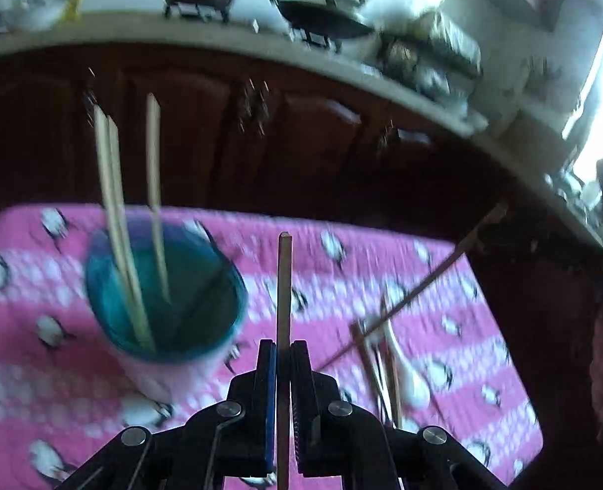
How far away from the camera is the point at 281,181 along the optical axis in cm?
92.0

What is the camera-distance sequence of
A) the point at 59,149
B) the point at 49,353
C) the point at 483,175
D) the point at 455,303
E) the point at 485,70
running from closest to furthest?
the point at 49,353, the point at 455,303, the point at 59,149, the point at 483,175, the point at 485,70

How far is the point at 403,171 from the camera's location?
1.039 m

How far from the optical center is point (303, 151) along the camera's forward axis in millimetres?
873

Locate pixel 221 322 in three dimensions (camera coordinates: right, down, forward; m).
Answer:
(-0.061, 0.059, 0.223)

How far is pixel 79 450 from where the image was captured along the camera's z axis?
166mm

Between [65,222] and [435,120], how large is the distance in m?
1.030

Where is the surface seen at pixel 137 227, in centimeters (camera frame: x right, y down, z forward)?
(-13.2, -1.7, 22.3)

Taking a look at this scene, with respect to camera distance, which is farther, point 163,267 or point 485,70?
point 485,70

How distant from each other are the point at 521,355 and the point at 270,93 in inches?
41.19

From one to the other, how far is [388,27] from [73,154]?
1366 mm

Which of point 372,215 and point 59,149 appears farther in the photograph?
point 372,215

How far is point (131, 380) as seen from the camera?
0.232m

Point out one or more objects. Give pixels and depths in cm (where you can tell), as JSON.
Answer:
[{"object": "cup", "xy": [164, 306], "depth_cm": 24.0}, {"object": "thin light wooden chopstick", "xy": [283, 331]}]

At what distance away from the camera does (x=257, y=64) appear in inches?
25.83

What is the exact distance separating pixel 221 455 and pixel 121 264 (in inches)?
7.32

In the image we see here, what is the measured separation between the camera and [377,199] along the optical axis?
1091mm

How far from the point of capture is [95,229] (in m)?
0.314
